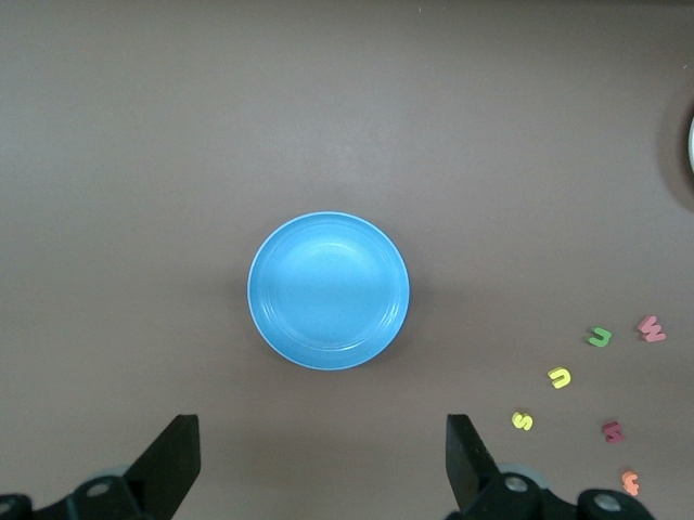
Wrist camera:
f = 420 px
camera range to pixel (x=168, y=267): 53.4 cm
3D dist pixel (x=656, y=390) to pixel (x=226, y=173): 63.2 cm
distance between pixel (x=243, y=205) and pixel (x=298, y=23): 22.7 cm
